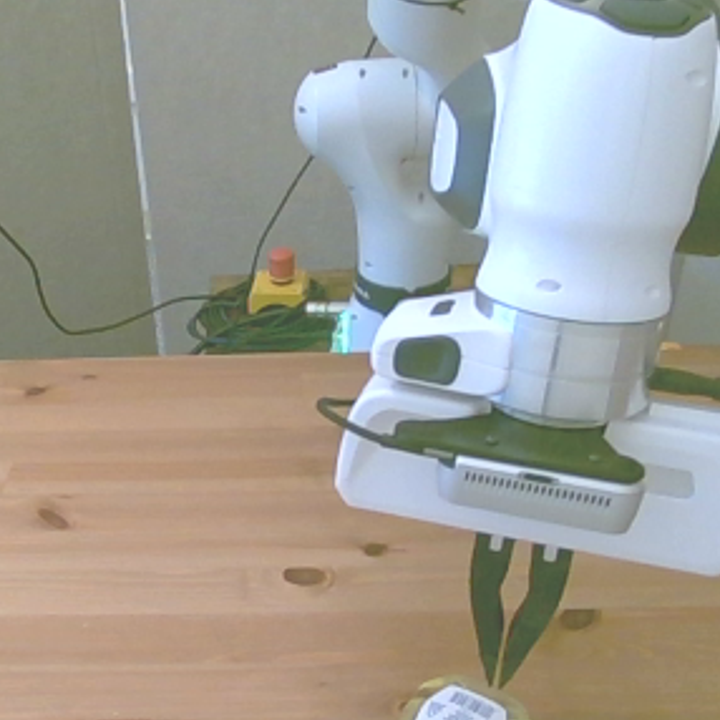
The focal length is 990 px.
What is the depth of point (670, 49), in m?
0.377
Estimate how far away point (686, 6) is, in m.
0.389
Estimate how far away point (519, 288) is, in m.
0.425
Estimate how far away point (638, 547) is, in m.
0.474
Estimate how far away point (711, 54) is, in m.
0.390
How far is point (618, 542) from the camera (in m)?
0.476
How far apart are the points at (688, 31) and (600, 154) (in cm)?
5.5
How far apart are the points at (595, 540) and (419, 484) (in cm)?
8.8
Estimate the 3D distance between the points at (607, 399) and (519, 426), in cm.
4.3
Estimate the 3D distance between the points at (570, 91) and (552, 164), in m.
0.028
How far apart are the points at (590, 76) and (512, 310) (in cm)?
10.1
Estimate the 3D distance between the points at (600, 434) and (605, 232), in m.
0.101
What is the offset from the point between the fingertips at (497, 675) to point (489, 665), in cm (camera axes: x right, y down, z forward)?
-0.7, -0.9, -1.4
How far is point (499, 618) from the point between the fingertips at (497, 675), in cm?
4.7
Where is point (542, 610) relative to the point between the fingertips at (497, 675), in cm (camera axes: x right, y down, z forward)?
1.4, -4.3, -3.7
